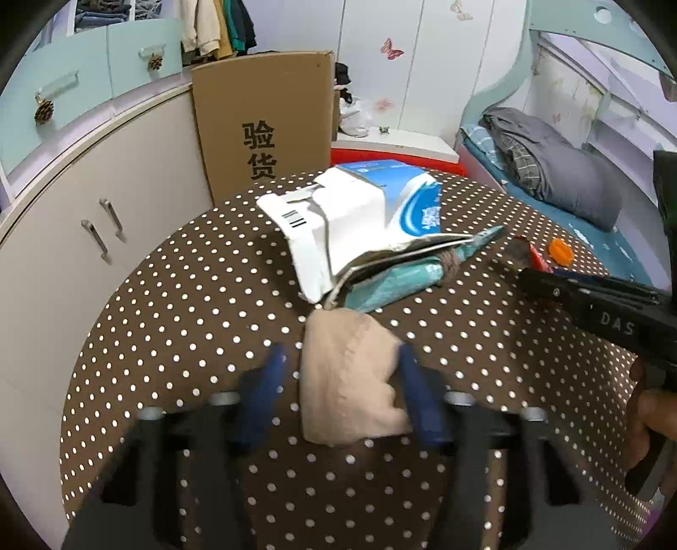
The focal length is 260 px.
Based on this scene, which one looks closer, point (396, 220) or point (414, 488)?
point (414, 488)

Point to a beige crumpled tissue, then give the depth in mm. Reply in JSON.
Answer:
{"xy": [351, 381], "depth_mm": 102}

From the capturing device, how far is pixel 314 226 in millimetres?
121

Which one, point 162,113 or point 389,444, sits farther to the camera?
point 162,113

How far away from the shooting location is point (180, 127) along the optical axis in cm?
58.7

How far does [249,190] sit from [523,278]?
0.241 meters

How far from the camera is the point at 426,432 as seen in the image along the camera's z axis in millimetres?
64

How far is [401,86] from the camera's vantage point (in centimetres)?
112.4

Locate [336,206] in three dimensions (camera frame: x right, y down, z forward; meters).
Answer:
(-0.002, -0.038, 0.128)

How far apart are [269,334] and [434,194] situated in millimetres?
141

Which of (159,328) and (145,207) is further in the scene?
(145,207)

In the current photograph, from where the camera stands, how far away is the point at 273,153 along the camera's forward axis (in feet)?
2.555

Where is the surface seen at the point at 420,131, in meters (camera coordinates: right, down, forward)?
(0.483, -0.918, 1.336)

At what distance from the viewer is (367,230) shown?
0.137 metres

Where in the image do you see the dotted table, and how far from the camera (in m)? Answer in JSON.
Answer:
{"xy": [191, 317], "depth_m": 0.137}

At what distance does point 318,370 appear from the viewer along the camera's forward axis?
0.110 meters

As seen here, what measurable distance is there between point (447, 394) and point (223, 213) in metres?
0.206

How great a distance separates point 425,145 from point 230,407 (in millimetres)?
1442

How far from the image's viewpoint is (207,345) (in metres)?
0.128
